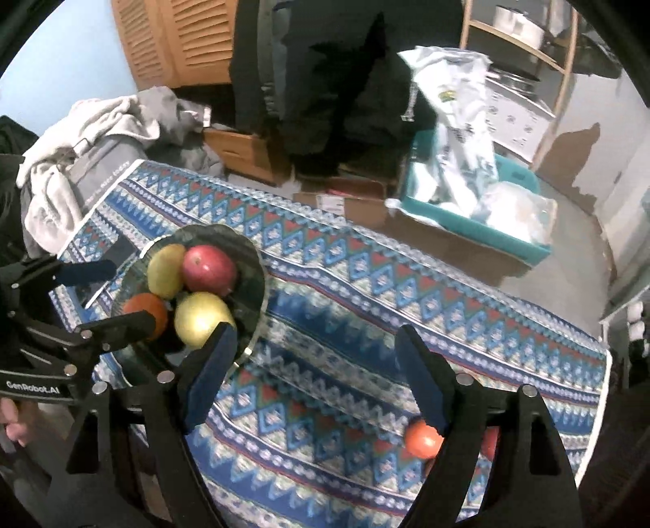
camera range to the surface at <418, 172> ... 495 mm
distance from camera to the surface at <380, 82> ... 426 mm
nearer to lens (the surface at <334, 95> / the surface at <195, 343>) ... the surface at <195, 343>
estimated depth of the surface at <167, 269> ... 294 mm
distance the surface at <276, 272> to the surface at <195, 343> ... 143 mm
